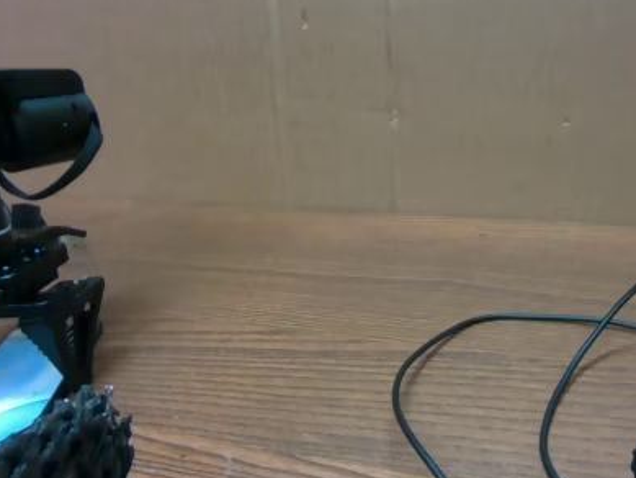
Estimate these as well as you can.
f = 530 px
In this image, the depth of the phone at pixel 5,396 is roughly 37.0 centimetres.
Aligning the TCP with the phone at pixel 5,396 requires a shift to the left.
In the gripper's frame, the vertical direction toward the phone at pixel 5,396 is down.
